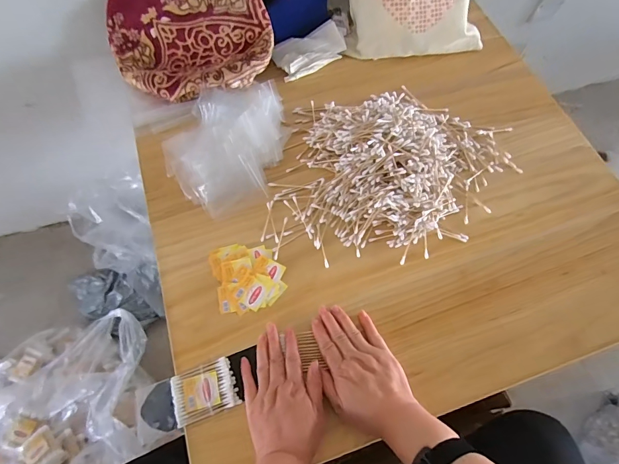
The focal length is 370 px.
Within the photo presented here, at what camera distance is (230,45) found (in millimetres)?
660

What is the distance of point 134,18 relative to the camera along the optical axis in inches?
25.13

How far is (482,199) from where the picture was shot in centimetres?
61.1

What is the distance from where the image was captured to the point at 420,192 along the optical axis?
1.850 feet

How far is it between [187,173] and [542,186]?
58.9 cm

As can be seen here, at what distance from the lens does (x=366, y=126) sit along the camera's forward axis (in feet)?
1.956

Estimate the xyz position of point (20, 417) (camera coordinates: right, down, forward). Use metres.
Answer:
(-0.598, 0.383, 0.763)

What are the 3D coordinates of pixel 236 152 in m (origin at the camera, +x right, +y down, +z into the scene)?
(-0.120, -0.131, 0.606)

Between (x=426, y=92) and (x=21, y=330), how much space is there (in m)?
1.221

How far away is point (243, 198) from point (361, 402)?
34.4cm

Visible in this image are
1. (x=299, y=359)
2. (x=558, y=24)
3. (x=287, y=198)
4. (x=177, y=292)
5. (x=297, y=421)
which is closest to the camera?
(x=297, y=421)

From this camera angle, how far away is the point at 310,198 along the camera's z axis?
0.592 metres

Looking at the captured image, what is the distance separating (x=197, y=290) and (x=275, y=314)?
0.120 meters

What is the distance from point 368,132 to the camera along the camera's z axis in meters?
0.591

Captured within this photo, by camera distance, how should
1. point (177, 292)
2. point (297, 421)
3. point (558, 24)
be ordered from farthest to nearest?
1. point (558, 24)
2. point (177, 292)
3. point (297, 421)

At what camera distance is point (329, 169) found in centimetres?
61.6

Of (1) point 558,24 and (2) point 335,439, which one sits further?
(1) point 558,24

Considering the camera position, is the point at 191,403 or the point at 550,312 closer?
the point at 191,403

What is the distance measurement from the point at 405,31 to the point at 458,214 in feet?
1.189

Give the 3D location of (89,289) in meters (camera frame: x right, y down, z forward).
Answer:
(-0.603, 0.158, 1.013)

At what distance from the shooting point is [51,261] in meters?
1.090

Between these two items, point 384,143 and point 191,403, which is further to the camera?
point 384,143

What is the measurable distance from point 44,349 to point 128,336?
0.299 metres
